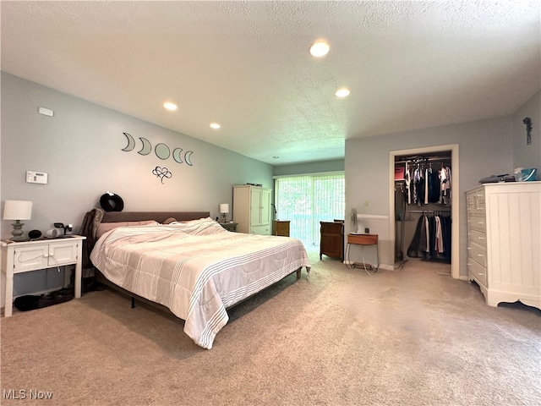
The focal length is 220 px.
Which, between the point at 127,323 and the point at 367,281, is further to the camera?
the point at 367,281

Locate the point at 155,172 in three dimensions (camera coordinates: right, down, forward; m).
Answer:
(-2.06, -0.55, 3.88)

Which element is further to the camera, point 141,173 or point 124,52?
point 141,173

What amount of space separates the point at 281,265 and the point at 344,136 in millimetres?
2903

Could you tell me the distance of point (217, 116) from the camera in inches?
136

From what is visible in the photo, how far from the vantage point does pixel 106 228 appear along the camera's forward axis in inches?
118

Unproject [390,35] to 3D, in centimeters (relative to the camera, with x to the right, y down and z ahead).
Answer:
(98, -137, 177)

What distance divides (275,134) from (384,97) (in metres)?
2.01

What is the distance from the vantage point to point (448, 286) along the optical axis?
10.3 feet

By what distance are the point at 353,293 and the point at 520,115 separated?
337cm

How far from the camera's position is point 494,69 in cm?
219

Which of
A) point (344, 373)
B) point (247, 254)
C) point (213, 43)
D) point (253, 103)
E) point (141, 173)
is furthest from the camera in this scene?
point (141, 173)

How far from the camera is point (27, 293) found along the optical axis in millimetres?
2551

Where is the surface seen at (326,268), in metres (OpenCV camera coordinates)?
(1.06, 1.23, 4.09)

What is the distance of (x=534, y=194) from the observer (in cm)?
233

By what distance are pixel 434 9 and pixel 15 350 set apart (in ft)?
13.1

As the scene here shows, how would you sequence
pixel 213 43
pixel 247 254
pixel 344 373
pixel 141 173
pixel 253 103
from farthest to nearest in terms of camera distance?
pixel 141 173, pixel 253 103, pixel 247 254, pixel 213 43, pixel 344 373

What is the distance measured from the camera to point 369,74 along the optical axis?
229cm

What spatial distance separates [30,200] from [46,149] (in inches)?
25.8

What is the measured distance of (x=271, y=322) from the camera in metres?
2.12

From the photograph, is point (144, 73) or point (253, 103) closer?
point (144, 73)

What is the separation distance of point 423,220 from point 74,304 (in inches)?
233

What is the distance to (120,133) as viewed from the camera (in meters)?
3.40
